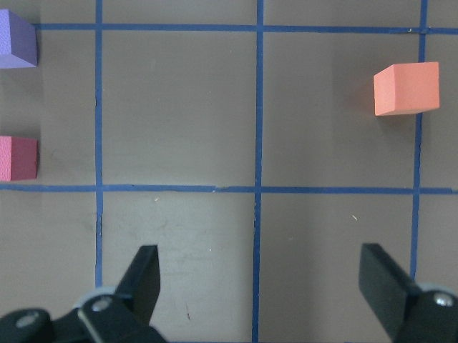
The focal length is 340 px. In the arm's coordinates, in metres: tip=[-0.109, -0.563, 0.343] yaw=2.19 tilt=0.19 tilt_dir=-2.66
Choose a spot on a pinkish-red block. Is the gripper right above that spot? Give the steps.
Pinkish-red block: at (18, 151)
Spot straight below the gripper: (242, 191)
Gap right in the image ≈ -0.311 m
Gap up in the image ≈ 0.062 m
Image right, in the arm's axes = (cos(yaw), sin(yaw)) = (cos(2.19), sin(2.19)) = (-0.580, 0.814)
Image up, in the arm's axes = (-sin(yaw), cos(yaw)) = (-0.814, -0.580)
Move = gap right × image right + gap up × image up = -0.311 × (-0.580, 0.814) + 0.062 × (-0.814, -0.580) = (0.130, -0.289) m
Goal = tip + move = (-0.109, -0.563) + (0.130, -0.289) = (0.021, -0.852) m
Distance to move = √(0.130² + (-0.289)²) = 0.317 m
Lined up (within 0.02 m)? 0.317 ≥ 0.02, so no
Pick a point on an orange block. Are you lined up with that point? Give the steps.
Orange block: at (406, 87)
Spot straight below the gripper: (242, 191)
Gap right in the image ≈ 0.215 m
Gap up in the image ≈ 0.140 m
Image right, in the arm's axes = (cos(yaw), sin(yaw)) = (cos(2.19), sin(2.19)) = (-0.580, 0.814)
Image up, in the arm's axes = (-sin(yaw), cos(yaw)) = (-0.814, -0.580)
Move = gap right × image right + gap up × image up = 0.215 × (-0.580, 0.814) + 0.140 × (-0.814, -0.580) = (-0.239, 0.094) m
Goal = tip + move = (-0.109, -0.563) + (-0.239, 0.094) = (-0.348, -0.469) m
Distance to move = √((-0.239)² + 0.094²) = 0.257 m
Lined up (within 0.02 m)? 0.257 ≥ 0.02, so no
